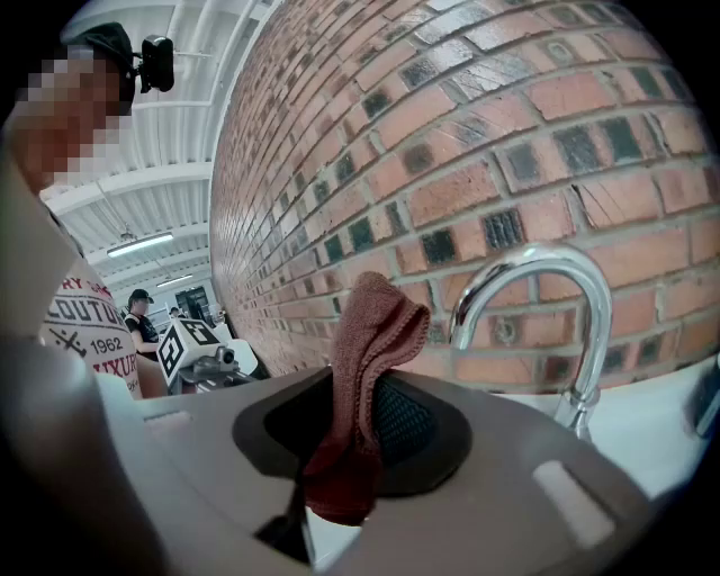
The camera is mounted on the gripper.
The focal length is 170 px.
Question: I'd like to know which is nearer the camera: the point at (262, 349) or the point at (293, 268).
Answer: point at (293, 268)

Question: Please verify whether the lens is less than 20 in from the point at (257, 291).
Answer: no

Question: Need depth of the point at (289, 188) from the camera. (in inches) Just the number.
Answer: 15.1

Question: What's the length of the vector from the point at (289, 188) to the point at (257, 291)? (in inches) Just the number.
Answer: 25.5

Question: Which of the point at (270, 363) and the point at (444, 178) is the camera farther from?
Answer: point at (270, 363)

Question: How far away does the point at (457, 340) sit from the point where this was shot? (in inches) Just the number.
Answer: 5.2

Question: Determine the distance from the point at (457, 340) to the point at (444, 178). (in inches) Just the number.
Answer: 7.2

